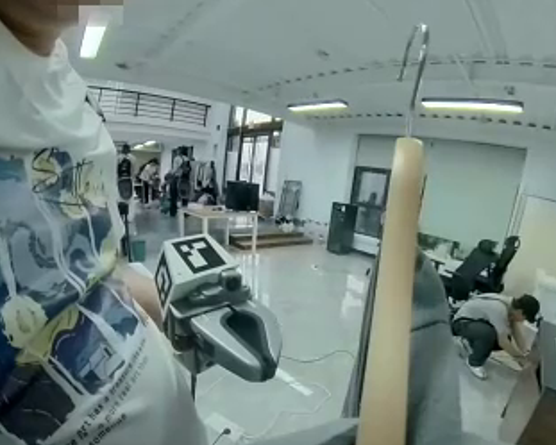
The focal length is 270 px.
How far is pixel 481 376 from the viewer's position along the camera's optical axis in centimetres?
141.9

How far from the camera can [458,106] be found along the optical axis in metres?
2.542

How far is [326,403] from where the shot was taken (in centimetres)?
139.6

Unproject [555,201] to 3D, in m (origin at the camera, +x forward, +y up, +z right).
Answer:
(2.465, 0.533, 3.696)

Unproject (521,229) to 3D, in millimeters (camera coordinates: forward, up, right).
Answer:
(2760, 62, 3315)

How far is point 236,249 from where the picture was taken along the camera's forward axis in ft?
16.380

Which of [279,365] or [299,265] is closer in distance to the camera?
[279,365]

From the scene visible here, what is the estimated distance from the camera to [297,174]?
247.48 inches

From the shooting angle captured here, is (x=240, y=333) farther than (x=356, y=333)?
No

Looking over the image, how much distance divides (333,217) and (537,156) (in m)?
3.782

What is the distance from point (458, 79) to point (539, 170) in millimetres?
2064

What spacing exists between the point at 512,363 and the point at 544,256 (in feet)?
6.731

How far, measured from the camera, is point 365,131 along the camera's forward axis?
16.666 ft

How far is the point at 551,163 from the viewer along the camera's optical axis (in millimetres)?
2631

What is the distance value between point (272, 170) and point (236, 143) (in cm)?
120.3

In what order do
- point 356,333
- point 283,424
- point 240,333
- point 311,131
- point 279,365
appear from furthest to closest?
1. point 311,131
2. point 356,333
3. point 279,365
4. point 283,424
5. point 240,333

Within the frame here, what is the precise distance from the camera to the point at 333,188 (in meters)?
5.614

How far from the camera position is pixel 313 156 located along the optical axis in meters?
5.977

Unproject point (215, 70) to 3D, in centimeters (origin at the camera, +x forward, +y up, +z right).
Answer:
(420.7, 229.0, -104.9)

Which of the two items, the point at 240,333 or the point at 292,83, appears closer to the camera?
the point at 240,333

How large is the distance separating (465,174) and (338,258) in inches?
105.91

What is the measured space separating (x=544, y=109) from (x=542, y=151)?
805 mm

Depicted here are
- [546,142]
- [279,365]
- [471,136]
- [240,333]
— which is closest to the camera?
[240,333]
